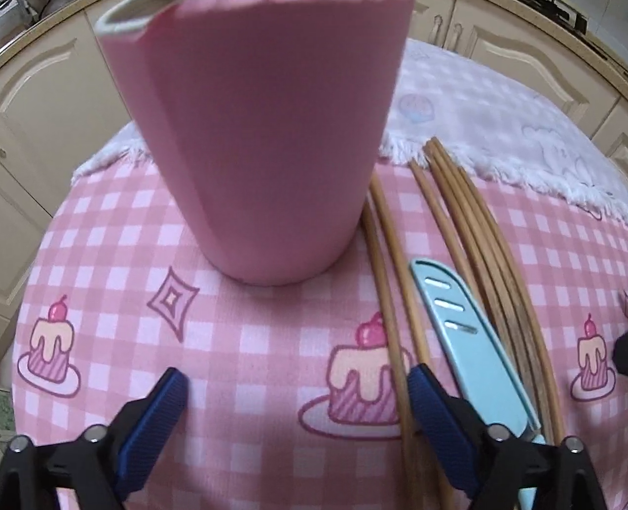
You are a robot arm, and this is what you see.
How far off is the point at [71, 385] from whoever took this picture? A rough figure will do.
Around 10 centimeters
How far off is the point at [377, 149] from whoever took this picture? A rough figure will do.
Around 9 centimeters
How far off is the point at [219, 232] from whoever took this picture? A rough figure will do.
Around 9 centimeters
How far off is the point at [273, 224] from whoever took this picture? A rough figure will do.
Around 9 centimeters
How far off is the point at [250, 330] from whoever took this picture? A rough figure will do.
Around 12 centimeters
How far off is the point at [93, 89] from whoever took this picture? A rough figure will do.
Around 64 centimeters
